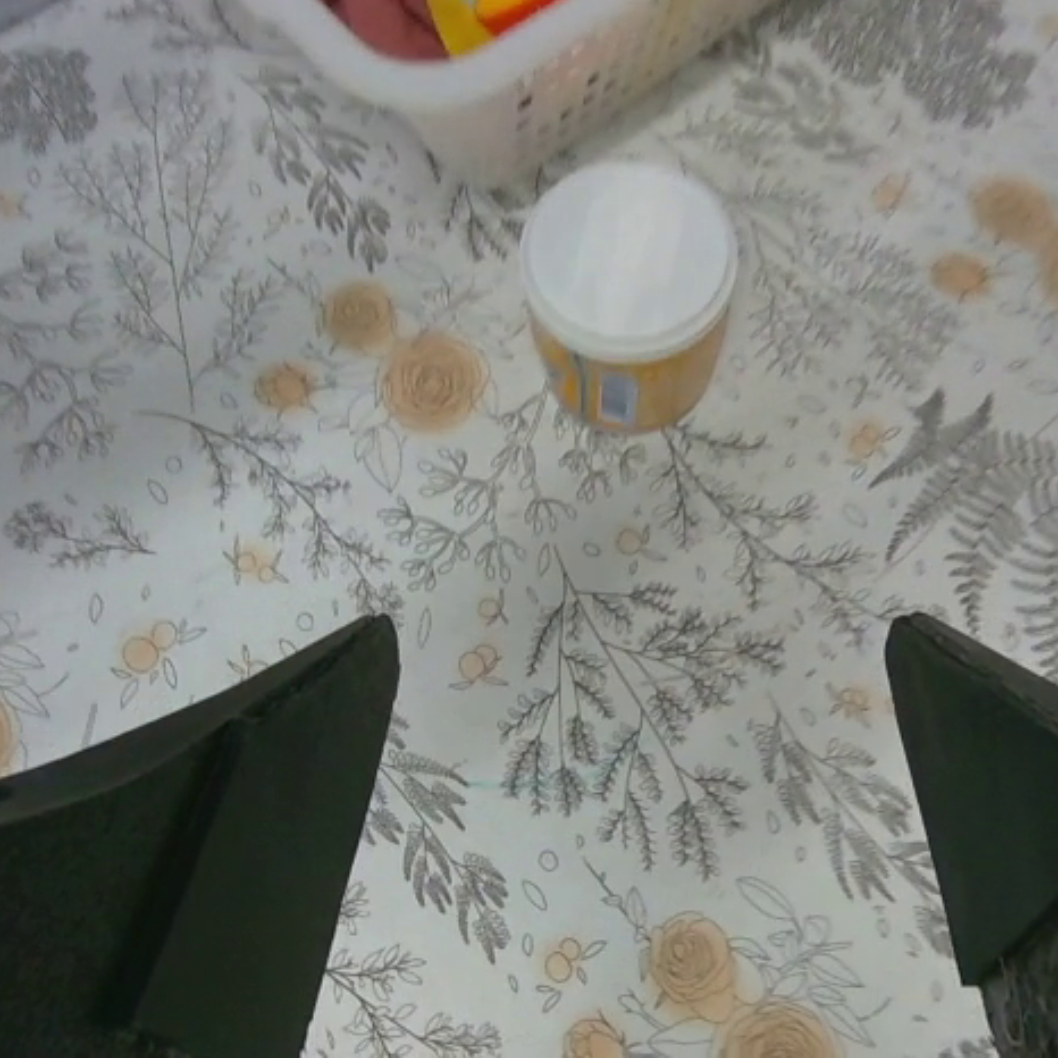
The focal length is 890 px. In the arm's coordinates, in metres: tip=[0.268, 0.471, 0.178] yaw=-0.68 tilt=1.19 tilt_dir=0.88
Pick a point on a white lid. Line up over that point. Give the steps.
White lid: at (627, 250)
Going straight down, the gripper lands at: (643, 723)
Offset right in the image ≈ -0.005 m
Offset up in the image ≈ 0.130 m
Image right, in the arm's axes = (cos(yaw), sin(yaw)) = (cos(-0.68), sin(-0.68)) = (0.778, -0.629)
Image up, in the arm's axes = (-sin(yaw), cos(yaw)) = (0.629, 0.778)
Move = offset right × image right + offset up × image up = -0.005 × (0.778, -0.629) + 0.130 × (0.629, 0.778) = (0.078, 0.104) m
Target = tip + move = (0.268, 0.471) + (0.078, 0.104) = (0.346, 0.575) m
Length of the move = √(0.078² + 0.104²) = 0.130 m
Lined up to begin with (within 0.02 m)? 0.130 ≥ 0.02, so no
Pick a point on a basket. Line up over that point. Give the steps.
Basket: at (561, 87)
Going straight down, the gripper lands at: (643, 723)
Offset right in the image ≈ -0.027 m
Offset up in the image ≈ 0.204 m
Image right, in the arm's axes = (cos(yaw), sin(yaw)) = (cos(-0.68), sin(-0.68)) = (0.778, -0.629)
Image up, in the arm's axes = (-sin(yaw), cos(yaw)) = (0.629, 0.778)
Move = offset right × image right + offset up × image up = -0.027 × (0.778, -0.629) + 0.204 × (0.629, 0.778) = (0.107, 0.176) m
Target = tip + move = (0.268, 0.471) + (0.107, 0.176) = (0.375, 0.647) m
Length of the move = √(0.107² + 0.176²) = 0.206 m
Lined up to begin with (within 0.02 m)? 0.206 ≥ 0.02, so no
